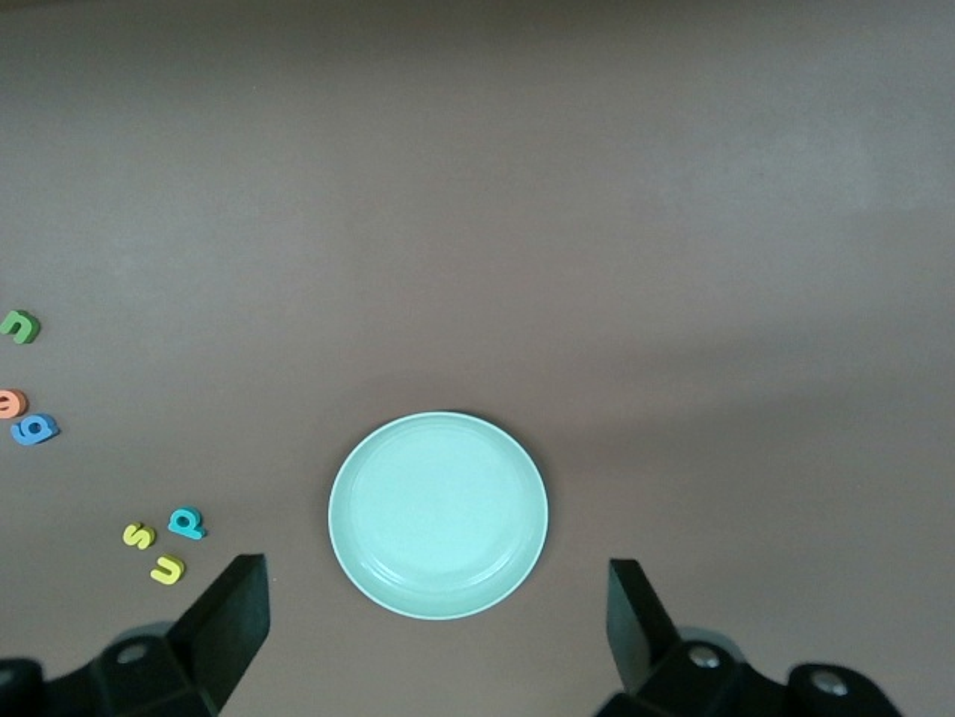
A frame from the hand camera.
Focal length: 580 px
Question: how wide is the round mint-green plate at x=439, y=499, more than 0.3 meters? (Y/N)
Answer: N.

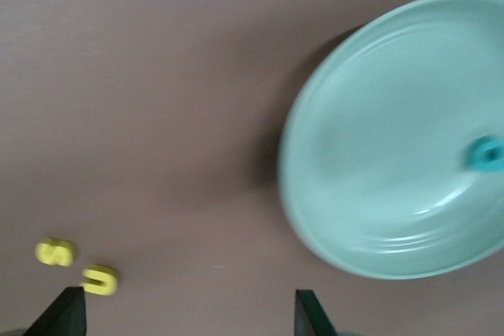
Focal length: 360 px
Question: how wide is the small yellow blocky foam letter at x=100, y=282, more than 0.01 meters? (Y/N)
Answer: Y.

